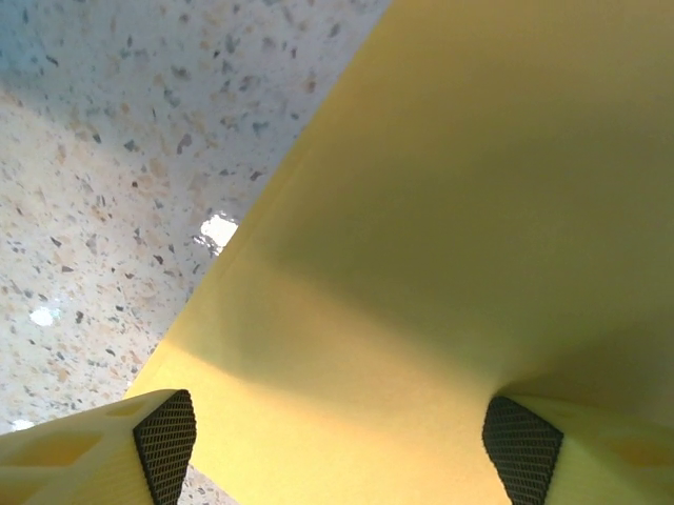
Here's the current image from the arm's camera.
the point at [27, 319] distance from lens (cm): 11.9
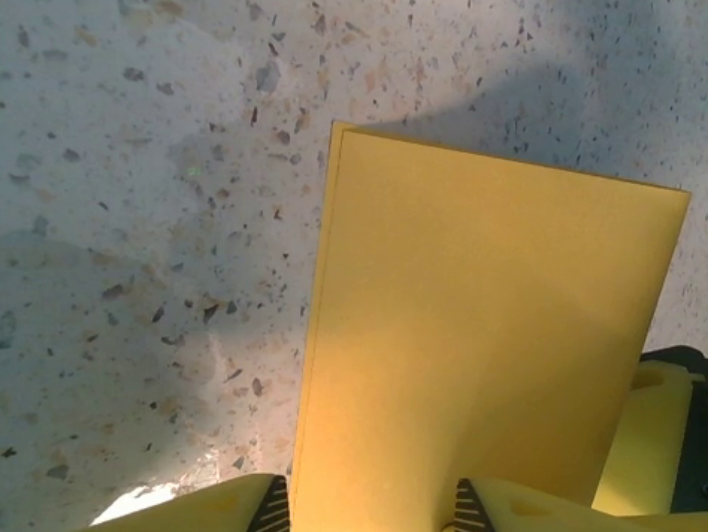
the point at [229, 126] distance from lens (cm): 9.3
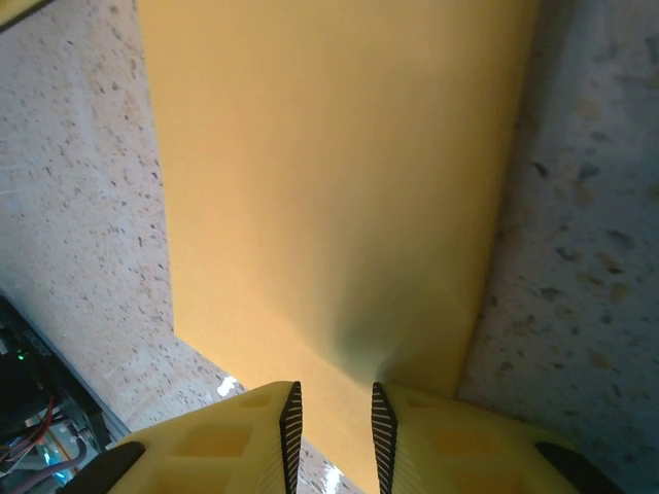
the point at [430, 260] distance from lens (cm): 7.3
